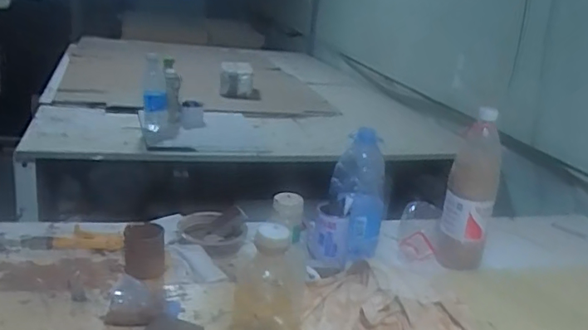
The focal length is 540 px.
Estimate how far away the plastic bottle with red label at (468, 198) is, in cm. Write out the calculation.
Opposite edges: (489, 106), (455, 269)
Physical span ≈ 30.9 cm
Apparent span = √((489 − 455)² + (269 − 106)²) = 167 px
Depth = focal length × physical span ÷ apparent span = 540 × 30.9 ÷ 167 = 99.9 cm
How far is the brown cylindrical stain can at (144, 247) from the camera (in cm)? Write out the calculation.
Opposite edges: (145, 223), (145, 279)
Physical span ≈ 9.2 cm
Apparent span = 279 − 223 = 56 px
Depth = focal length × physical span ÷ apparent span = 540 × 9.2 ÷ 56 = 88.7 cm
